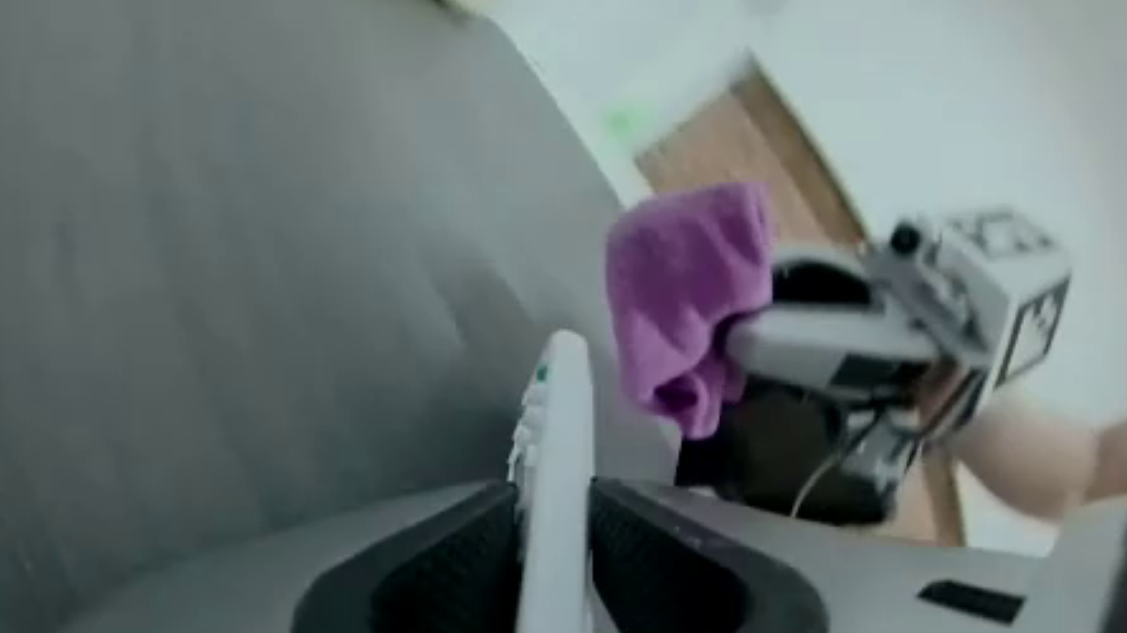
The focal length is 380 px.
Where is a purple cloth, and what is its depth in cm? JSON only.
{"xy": [685, 262], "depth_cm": 13.4}
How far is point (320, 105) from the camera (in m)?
0.17
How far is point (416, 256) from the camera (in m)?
0.17
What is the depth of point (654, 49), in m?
1.18
